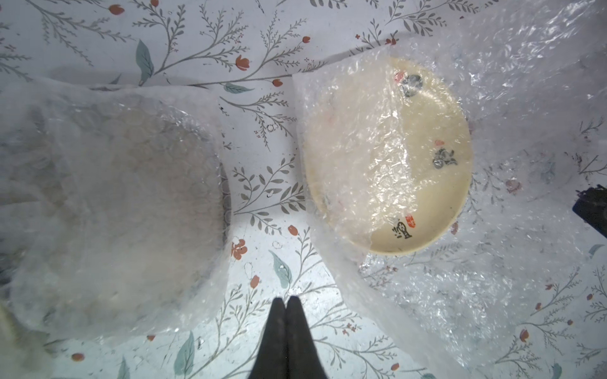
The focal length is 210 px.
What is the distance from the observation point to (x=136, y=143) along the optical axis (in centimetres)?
15.7

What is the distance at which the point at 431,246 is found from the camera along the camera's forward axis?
192 millimetres

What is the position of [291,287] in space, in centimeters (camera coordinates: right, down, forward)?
(0.2, 7.7, 17.5)

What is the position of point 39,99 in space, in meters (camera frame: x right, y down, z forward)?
(-0.177, -0.059, 0.150)

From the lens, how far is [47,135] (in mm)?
149

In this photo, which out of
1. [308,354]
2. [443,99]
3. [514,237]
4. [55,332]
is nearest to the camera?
[308,354]

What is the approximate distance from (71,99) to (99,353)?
17.4 centimetres

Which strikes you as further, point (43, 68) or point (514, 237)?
point (514, 237)

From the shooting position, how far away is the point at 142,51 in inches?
6.36

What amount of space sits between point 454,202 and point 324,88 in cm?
15.1

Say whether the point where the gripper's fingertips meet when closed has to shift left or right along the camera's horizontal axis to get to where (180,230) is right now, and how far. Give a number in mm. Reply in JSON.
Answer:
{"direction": "left", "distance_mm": 81}

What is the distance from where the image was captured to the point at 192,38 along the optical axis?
16.7cm

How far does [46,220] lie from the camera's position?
14.7 cm

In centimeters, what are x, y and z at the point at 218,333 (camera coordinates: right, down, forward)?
(-5.4, 10.6, 16.5)

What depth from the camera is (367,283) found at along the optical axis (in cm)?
18.4

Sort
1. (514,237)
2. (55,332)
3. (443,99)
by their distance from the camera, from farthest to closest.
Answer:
(514,237) → (443,99) → (55,332)

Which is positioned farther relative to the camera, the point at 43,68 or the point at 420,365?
the point at 420,365

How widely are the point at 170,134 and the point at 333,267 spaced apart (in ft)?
0.536

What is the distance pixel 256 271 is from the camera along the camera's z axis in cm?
17.1

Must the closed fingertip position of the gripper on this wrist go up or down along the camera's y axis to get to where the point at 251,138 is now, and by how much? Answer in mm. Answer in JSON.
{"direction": "up", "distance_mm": 88}

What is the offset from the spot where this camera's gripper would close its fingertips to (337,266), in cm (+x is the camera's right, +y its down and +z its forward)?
(4.1, 1.2, 8.5)

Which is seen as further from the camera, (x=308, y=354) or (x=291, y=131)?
(x=291, y=131)

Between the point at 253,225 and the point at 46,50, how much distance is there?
0.624 ft

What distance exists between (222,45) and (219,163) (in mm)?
90

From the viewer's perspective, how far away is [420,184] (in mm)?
188

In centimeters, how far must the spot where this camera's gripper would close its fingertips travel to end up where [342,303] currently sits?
10.5

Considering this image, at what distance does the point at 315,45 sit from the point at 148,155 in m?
0.159
